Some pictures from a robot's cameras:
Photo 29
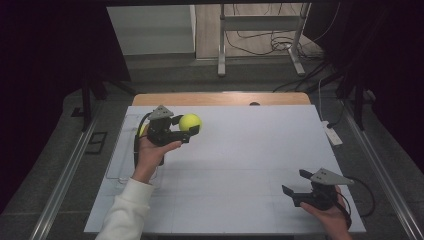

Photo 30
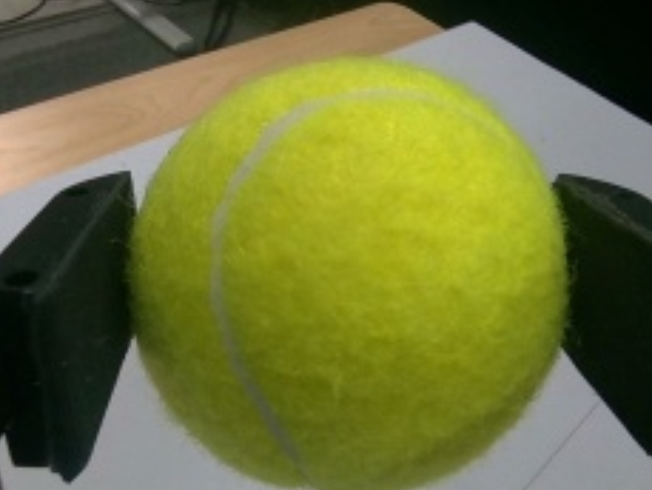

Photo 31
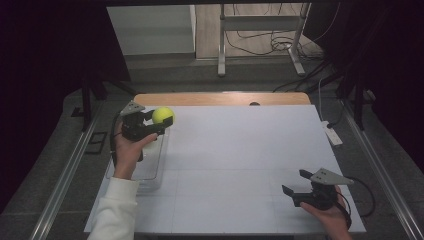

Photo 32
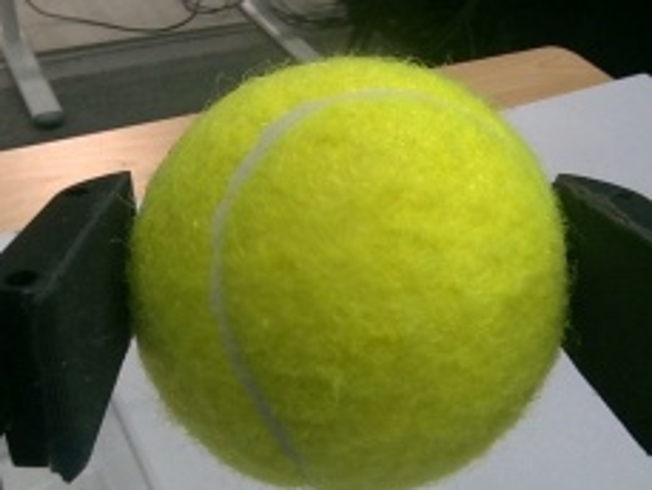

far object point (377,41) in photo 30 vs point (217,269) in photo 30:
point (377,41) in photo 30
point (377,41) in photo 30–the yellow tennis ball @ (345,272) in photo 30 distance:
56.9 centimetres
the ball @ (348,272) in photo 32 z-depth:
8.0 centimetres
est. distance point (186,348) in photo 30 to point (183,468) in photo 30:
18.7 centimetres
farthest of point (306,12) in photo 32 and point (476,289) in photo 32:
point (306,12) in photo 32
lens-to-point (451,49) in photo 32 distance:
166.1 centimetres
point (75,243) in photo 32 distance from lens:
8.4 centimetres
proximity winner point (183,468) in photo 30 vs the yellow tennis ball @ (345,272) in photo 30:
the yellow tennis ball @ (345,272) in photo 30
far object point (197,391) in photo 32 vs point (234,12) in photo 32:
point (234,12) in photo 32
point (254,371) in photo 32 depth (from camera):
8.4 centimetres
